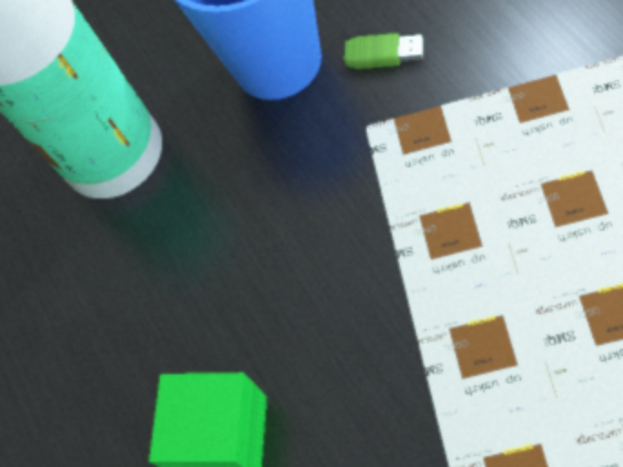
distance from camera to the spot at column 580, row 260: 40.5 cm
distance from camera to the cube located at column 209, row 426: 37.2 cm
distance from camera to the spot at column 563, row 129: 43.4 cm
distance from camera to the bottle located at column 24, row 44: 37.1 cm
